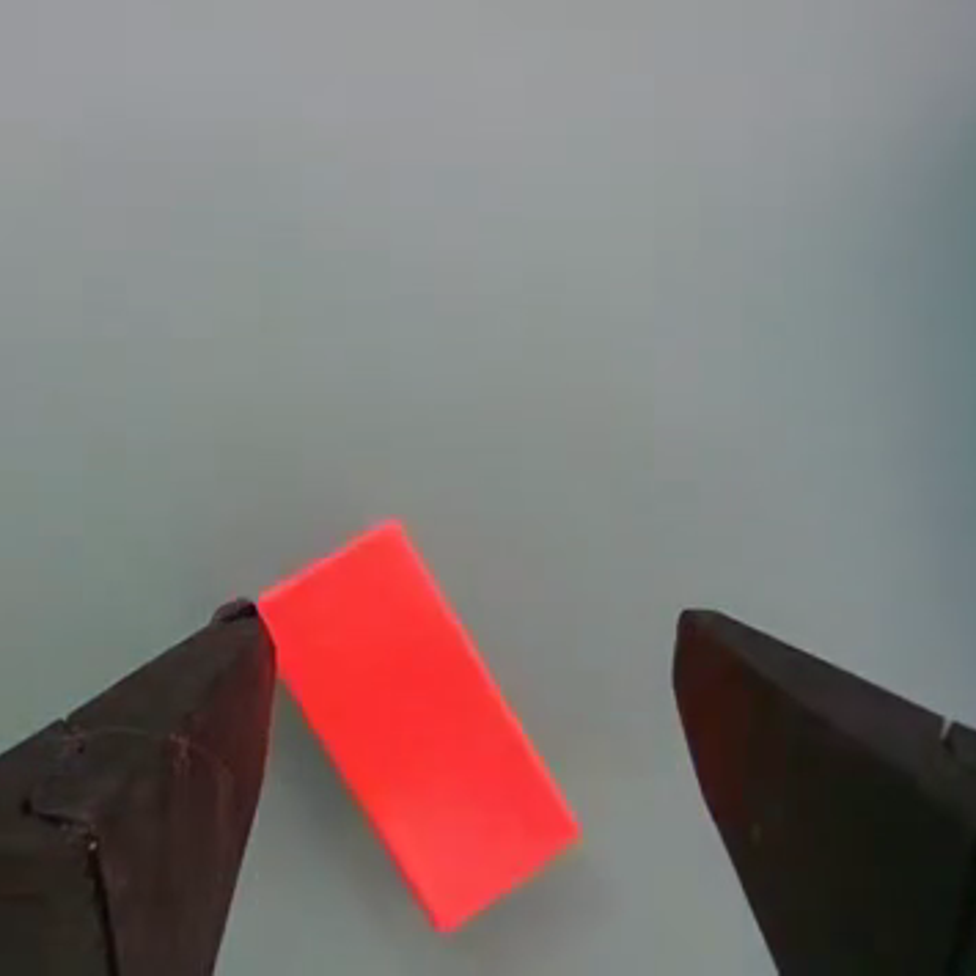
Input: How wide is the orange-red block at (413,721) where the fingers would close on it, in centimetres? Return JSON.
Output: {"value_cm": 2.8}
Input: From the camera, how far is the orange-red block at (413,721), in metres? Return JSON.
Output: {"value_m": 0.138}
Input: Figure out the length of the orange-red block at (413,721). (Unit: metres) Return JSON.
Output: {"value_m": 0.059}
